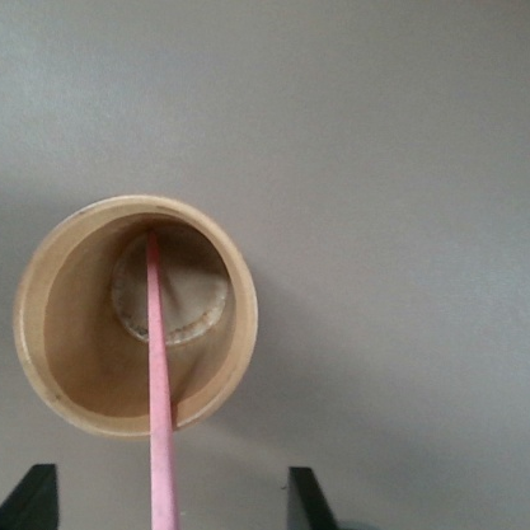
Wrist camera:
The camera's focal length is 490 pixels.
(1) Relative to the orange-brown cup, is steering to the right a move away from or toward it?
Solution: Away from.
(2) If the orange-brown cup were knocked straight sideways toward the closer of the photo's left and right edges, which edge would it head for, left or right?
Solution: Left.
